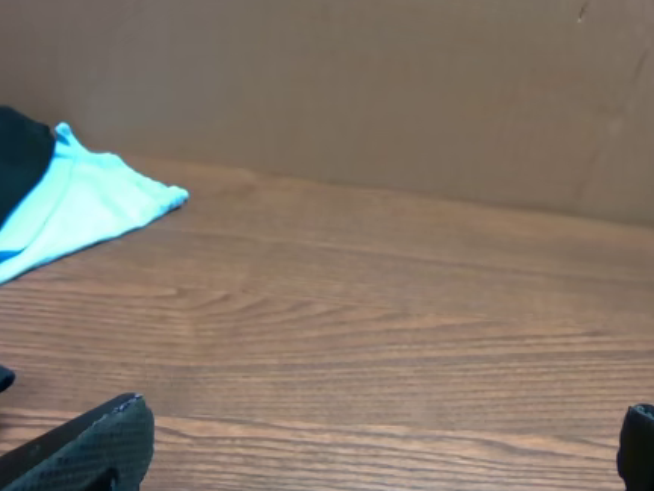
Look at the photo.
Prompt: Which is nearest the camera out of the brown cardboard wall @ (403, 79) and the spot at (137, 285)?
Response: The spot at (137, 285)

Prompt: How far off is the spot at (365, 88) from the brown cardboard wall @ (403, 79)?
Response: 44 millimeters

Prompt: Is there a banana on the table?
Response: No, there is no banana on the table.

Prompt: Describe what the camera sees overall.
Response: The view shows a mostly empty surface with visible wood grain and a plain upright panel behind it. A light blue cloth lies at the left edge with something black on or beside it. Dark gripper parts show at the lower left and lower right edges.

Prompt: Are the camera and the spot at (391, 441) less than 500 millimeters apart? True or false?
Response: True

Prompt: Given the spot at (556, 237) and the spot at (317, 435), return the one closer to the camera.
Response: The spot at (317, 435)

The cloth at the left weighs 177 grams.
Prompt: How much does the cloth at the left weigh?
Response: 177 grams

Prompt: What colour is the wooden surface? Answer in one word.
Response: Brown

